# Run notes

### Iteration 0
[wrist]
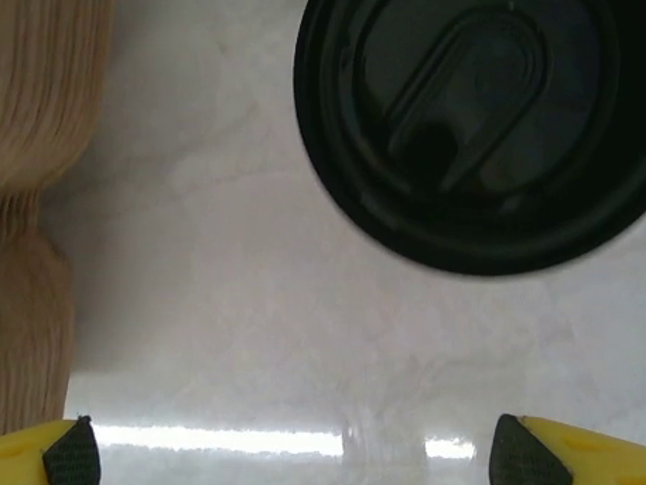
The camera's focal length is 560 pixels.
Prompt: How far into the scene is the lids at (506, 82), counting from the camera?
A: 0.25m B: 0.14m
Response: B

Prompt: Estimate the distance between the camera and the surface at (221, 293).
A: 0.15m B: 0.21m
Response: B


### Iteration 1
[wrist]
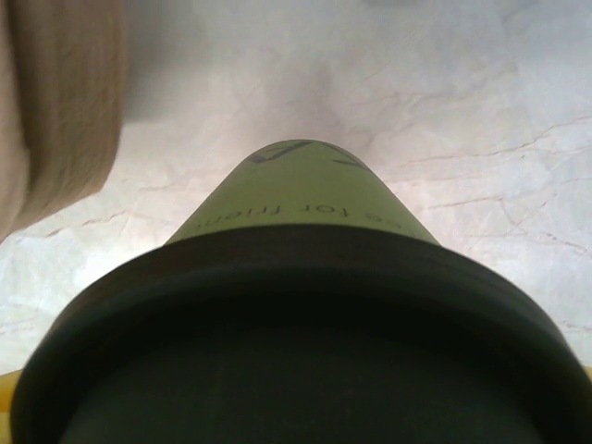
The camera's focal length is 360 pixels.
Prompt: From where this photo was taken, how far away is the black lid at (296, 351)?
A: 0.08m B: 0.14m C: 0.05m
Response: C

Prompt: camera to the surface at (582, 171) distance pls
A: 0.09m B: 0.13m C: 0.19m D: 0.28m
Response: C

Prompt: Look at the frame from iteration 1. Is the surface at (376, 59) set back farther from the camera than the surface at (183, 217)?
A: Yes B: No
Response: B

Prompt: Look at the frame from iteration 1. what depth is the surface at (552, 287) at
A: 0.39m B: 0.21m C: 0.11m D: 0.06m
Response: B


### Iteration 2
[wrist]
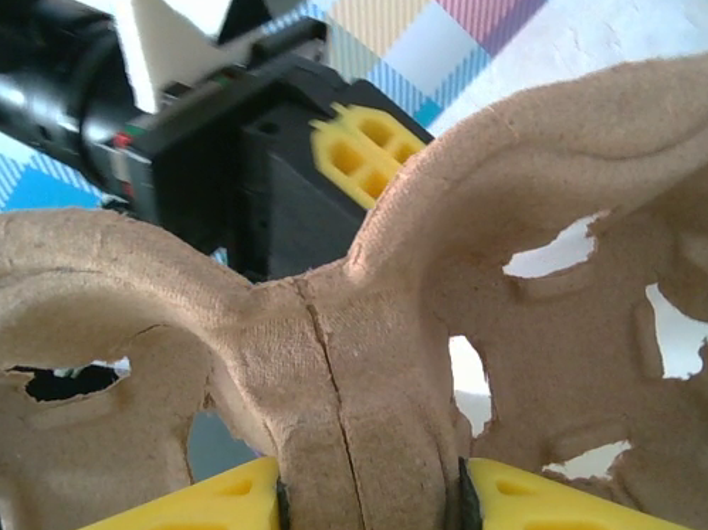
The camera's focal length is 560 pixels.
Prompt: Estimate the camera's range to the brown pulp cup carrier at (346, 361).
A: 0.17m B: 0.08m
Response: B

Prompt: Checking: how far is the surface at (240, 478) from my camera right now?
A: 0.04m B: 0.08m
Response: B

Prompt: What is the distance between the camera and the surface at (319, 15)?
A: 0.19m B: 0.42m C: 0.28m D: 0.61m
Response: D


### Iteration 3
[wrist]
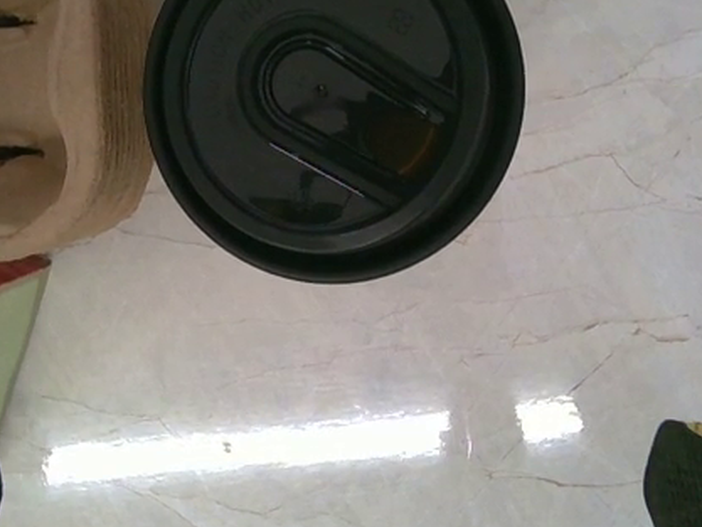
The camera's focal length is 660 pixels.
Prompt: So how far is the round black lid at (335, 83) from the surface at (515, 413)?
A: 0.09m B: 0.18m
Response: B

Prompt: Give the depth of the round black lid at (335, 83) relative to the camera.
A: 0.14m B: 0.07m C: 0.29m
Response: A

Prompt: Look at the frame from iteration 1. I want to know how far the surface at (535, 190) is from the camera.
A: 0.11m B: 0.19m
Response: B

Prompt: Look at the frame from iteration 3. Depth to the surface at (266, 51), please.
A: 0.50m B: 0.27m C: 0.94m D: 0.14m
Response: D

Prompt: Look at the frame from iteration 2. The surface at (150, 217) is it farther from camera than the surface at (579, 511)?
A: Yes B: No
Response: A

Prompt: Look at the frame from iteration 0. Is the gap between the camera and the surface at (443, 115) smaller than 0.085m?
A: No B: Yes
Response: A

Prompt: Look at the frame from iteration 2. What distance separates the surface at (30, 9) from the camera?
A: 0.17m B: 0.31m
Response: A

